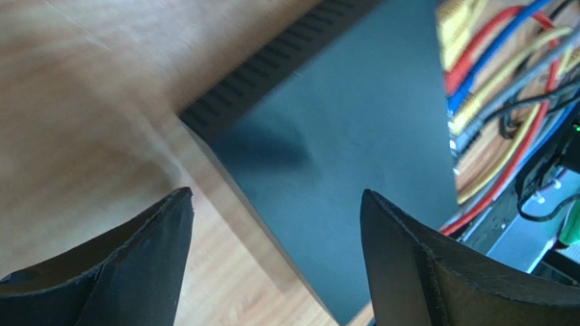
**Report the depth value at the spot at pixel (320, 118). In inches, please. Format: JSON**
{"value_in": 5.7}

**What's the camera depth reading for the spot at pixel (217, 266)? In inches, please. Format: JSON**
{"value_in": 7.5}

**Compute the depth of the spot at pixel (286, 15) in camera coordinates. In inches, please. Format: JSON**
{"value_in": 5.9}

**Please report the distance between the lens and the spot at pixel (353, 288). In inches, please. Format: JSON**
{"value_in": 8.4}

**Which is the more distant of the spot at pixel (555, 197) and the spot at pixel (137, 274)? Format: JSON**
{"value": "spot at pixel (555, 197)"}

**Now find how far the spot at pixel (217, 266) is from the spot at pixel (178, 317). In inches, please. Format: JSON**
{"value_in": 1.1}

